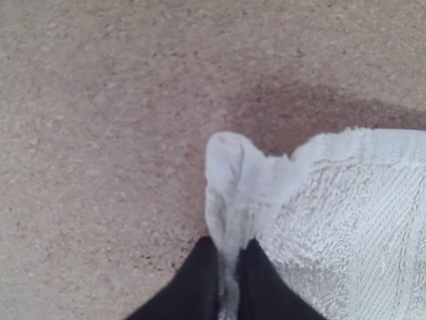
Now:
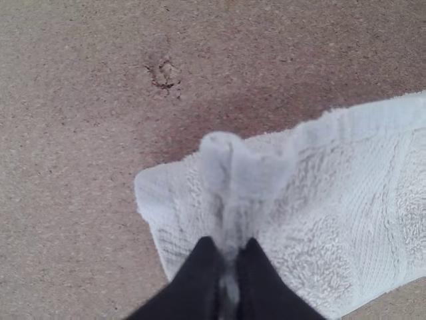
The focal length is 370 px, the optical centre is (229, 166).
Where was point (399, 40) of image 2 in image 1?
out of view
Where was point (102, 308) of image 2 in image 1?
out of view
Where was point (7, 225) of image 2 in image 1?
out of view
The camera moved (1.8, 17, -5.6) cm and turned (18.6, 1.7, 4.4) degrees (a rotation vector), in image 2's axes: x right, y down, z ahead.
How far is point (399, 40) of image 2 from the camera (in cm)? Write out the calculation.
Same point in image 1: out of view, so can't triangulate
Depth by eye ~ 15.7 cm
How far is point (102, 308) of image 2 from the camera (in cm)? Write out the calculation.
Same point in image 1: out of view, so can't triangulate
Depth by eye ~ 14.6 cm
